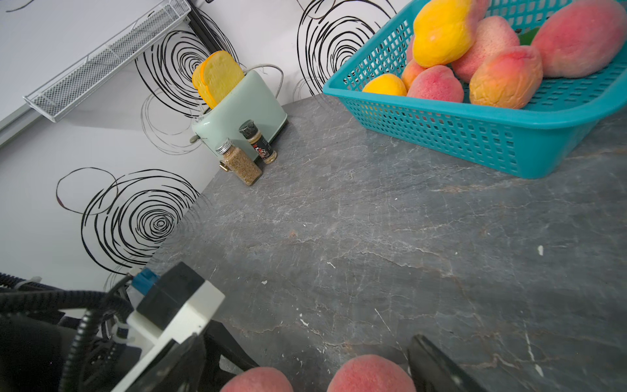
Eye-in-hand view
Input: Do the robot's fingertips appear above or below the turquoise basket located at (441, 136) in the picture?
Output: below
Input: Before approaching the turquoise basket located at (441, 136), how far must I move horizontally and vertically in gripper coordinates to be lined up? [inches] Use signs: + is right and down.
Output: [6.3, -1.2]
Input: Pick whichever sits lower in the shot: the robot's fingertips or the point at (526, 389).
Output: the point at (526, 389)
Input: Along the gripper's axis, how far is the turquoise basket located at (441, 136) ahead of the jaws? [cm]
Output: 20.5
